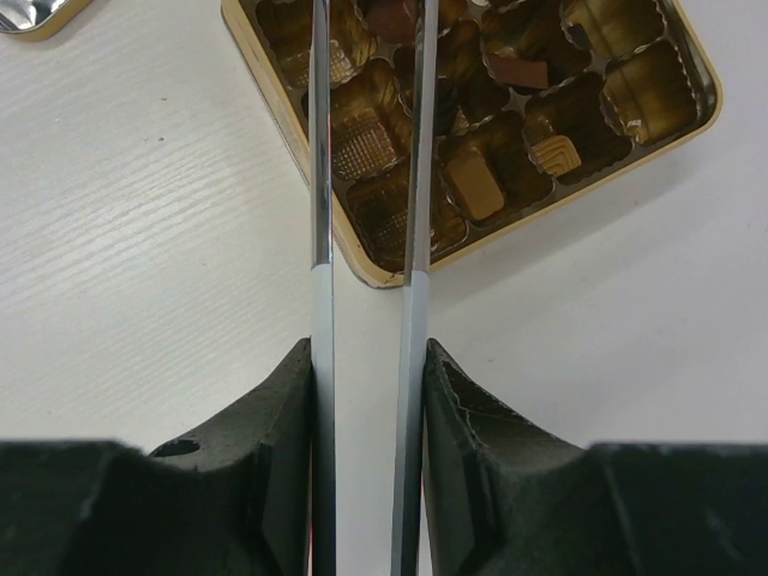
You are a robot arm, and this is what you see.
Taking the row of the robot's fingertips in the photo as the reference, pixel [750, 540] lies below it.
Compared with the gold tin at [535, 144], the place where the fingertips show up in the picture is lower.
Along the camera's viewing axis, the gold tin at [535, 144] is 24.7 cm out.
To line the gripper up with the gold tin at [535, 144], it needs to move 7.8 cm to the right.
